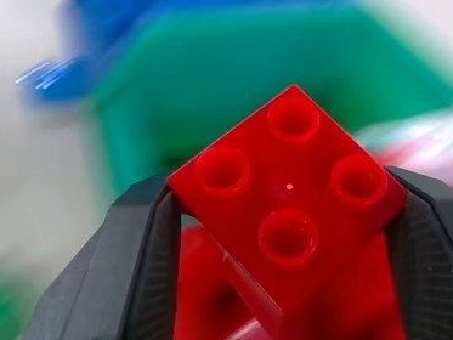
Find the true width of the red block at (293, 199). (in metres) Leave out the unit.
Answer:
0.031
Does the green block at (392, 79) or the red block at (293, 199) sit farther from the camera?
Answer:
green block
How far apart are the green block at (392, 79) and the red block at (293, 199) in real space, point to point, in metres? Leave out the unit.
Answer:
0.206
